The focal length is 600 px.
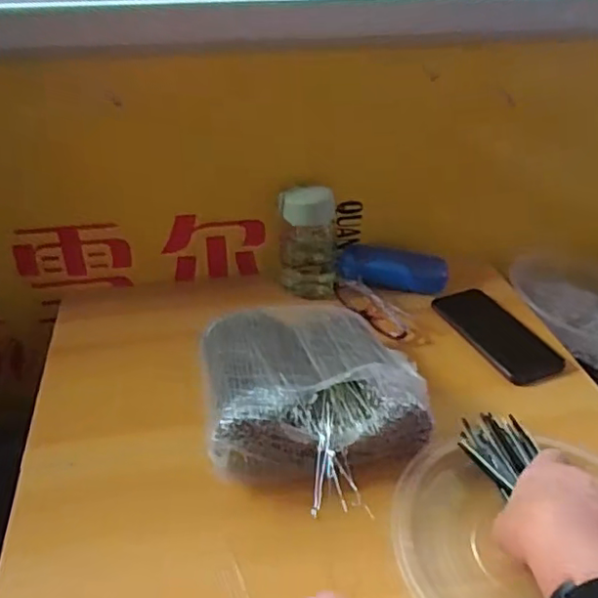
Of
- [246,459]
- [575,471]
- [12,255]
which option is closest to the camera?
[575,471]

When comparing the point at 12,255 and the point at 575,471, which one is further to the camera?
the point at 12,255

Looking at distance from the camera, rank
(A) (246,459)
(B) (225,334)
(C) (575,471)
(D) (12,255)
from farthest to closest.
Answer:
(D) (12,255) → (B) (225,334) → (A) (246,459) → (C) (575,471)

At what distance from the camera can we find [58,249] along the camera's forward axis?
75.2 centimetres

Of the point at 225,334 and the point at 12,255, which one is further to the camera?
the point at 12,255

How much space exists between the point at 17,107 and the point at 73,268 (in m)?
0.217

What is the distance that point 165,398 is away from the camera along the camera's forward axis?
618 mm

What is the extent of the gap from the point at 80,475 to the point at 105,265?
318 mm

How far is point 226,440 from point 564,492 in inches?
10.36

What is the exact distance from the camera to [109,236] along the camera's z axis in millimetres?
766

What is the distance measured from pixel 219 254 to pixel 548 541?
0.539m

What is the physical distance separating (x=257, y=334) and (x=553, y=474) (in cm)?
29.8

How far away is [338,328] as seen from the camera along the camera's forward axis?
0.632 m

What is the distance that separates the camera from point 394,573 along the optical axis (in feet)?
1.502

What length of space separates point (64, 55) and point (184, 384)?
18.27 inches

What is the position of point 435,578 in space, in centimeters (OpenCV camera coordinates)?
(10.5, 21.5, 46.1)

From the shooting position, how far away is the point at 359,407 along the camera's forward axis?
0.539 metres

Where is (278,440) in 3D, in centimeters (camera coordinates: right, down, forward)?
(-1.7, 12.2, 51.7)

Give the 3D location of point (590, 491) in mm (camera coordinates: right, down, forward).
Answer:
(207, 136, 426)

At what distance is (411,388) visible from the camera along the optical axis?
56.4 centimetres

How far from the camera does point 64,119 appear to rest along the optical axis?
2.626 ft

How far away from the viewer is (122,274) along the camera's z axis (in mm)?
797

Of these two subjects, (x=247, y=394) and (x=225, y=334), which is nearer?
(x=247, y=394)
